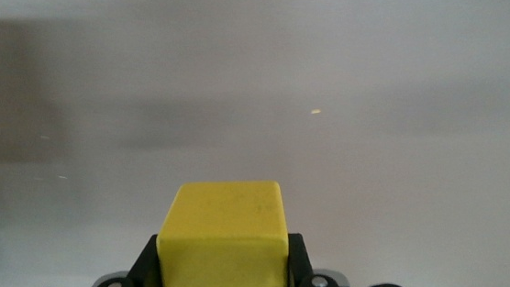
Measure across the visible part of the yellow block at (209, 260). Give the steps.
Actual size ≈ 4.7 cm
Edges: (161, 262), (286, 259)
Size in pixels = sqrt((286 - 161)^2 + (262 - 259)^2) = 125 px
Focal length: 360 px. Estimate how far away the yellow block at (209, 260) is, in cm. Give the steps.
Depth = focal length * actual size / size in pixels = 360 * 4.7 / 125 = 13.5 cm
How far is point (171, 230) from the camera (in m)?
0.134
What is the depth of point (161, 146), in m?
0.406
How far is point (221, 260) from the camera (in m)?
0.129
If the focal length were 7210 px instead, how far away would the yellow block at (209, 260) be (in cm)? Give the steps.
Depth = focal length * actual size / size in pixels = 7210 * 4.7 / 125 = 271.1 cm
